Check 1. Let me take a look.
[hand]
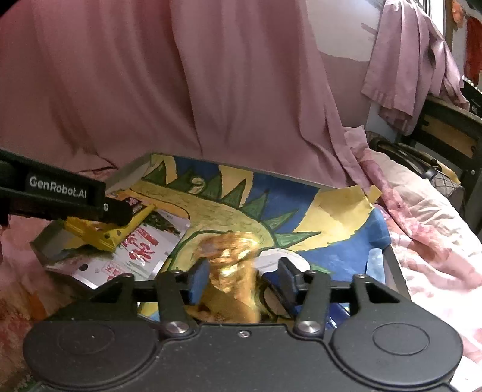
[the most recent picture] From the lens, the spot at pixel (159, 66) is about 34.0 cm away.
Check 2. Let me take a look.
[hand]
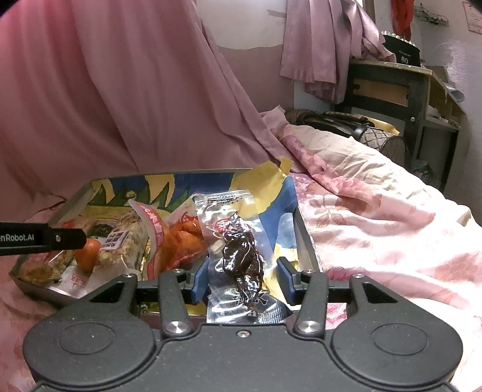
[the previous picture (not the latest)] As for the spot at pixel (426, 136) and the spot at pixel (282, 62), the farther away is the spot at pixel (426, 136).
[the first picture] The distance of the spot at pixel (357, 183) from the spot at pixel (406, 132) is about 46.9 cm.
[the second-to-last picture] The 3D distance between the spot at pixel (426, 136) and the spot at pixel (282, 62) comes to 59.7 cm.
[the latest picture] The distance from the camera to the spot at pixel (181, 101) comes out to 44.2 cm.
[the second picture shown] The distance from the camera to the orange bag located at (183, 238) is 17.8 cm.
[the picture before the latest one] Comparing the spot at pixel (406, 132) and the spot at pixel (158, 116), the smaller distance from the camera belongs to the spot at pixel (158, 116).
